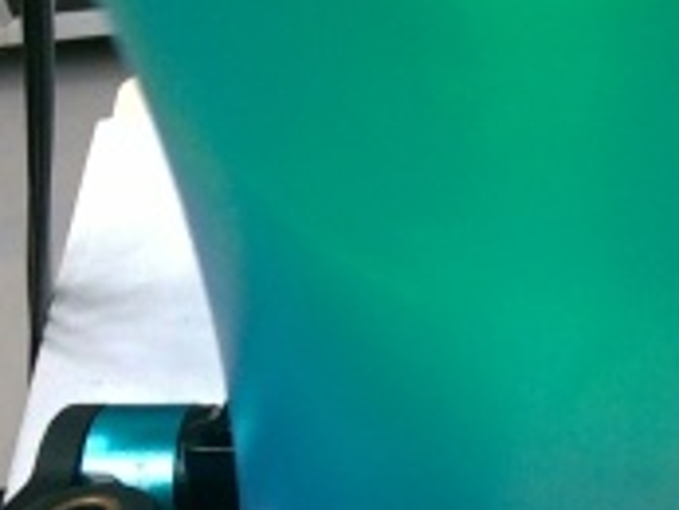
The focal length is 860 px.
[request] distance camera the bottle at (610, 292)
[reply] 4.5 centimeters
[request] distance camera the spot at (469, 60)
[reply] 4.2 centimeters
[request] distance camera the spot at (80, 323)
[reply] 34.3 centimeters
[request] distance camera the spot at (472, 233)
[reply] 4.6 centimeters
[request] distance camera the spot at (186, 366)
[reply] 31.5 centimeters
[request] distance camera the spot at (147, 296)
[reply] 35.1 centimeters
